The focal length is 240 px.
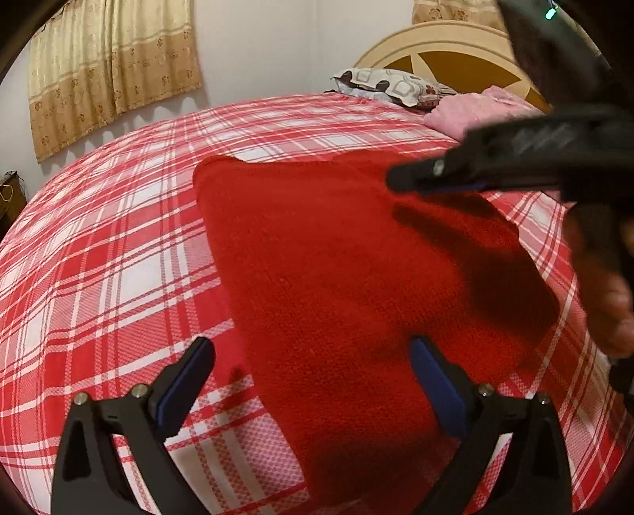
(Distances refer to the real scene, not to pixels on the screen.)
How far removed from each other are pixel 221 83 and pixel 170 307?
1980 millimetres

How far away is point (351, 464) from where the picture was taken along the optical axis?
0.08 metres

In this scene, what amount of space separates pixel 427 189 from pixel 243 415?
168 millimetres

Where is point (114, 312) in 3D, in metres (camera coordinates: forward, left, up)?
(0.147, 0.157, -0.034)

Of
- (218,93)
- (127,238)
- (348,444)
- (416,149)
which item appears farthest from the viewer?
(218,93)

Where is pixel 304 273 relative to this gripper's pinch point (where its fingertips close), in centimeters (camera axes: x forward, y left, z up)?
(0.1, 0.2, 3.3)

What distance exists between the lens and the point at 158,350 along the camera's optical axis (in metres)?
0.13

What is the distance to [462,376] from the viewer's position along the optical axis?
0.236 feet

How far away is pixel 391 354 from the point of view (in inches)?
4.25

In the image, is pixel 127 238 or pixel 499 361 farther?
pixel 127 238

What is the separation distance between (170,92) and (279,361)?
197.5 centimetres

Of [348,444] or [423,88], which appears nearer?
[348,444]

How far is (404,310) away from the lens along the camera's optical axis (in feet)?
0.40

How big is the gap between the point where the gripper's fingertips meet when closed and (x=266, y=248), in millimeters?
55

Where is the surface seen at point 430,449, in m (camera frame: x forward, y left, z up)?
(0.079, -0.056, -0.083)

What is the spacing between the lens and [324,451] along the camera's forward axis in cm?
8.2

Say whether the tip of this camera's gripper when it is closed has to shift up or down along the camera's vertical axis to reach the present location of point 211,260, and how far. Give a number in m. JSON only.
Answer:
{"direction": "up", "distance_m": 0.043}

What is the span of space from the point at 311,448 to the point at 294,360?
0.04 m

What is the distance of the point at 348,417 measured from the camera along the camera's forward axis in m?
0.09

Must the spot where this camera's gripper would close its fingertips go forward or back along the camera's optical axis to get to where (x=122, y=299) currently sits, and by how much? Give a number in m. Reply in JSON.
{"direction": "forward", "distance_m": 0.025}

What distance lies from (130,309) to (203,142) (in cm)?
40.1

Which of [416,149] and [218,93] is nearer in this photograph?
[416,149]

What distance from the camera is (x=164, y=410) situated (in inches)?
2.37

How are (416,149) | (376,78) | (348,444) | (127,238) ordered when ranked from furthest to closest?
(376,78)
(416,149)
(127,238)
(348,444)

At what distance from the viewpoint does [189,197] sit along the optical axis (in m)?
0.25

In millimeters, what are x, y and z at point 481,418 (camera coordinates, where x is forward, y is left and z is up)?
(50, -52, -45)

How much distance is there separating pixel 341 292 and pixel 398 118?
0.68m
